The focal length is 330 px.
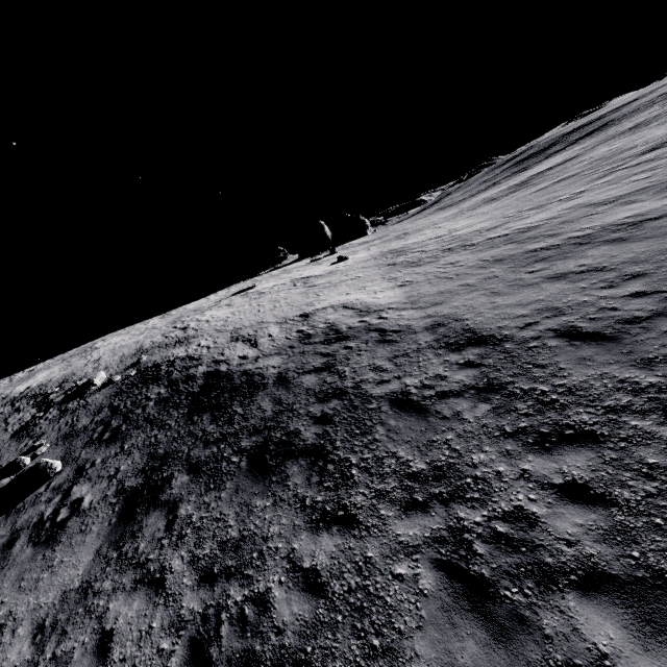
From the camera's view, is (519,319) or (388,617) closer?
(388,617)

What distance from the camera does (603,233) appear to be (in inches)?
469

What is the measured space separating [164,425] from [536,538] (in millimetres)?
12741

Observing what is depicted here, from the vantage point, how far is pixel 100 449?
43.0 feet

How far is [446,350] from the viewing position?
956 centimetres

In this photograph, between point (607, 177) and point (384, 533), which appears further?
point (607, 177)

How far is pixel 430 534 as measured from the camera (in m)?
4.99

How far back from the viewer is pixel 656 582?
11.3 feet

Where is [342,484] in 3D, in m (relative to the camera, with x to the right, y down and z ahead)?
(0.18, 3.06, 6.77)

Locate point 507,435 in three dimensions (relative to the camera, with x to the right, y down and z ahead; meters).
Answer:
(3.11, 1.82, 5.98)

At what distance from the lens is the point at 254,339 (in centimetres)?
1808

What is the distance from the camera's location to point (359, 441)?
7684 millimetres

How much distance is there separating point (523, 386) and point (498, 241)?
13.1 metres

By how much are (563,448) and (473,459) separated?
1.36m

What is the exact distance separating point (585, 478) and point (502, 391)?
2.49 meters

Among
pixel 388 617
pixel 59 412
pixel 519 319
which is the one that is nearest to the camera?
pixel 388 617

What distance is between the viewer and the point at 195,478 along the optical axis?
30.3 ft

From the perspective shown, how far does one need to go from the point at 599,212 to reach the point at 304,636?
1816 centimetres

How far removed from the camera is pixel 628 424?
16.5 ft

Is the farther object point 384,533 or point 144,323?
point 144,323

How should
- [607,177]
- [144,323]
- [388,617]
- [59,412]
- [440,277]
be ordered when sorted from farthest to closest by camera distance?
[144,323]
[607,177]
[59,412]
[440,277]
[388,617]

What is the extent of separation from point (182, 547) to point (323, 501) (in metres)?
3.39

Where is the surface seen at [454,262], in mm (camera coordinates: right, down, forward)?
(6360, -3739, 17469)
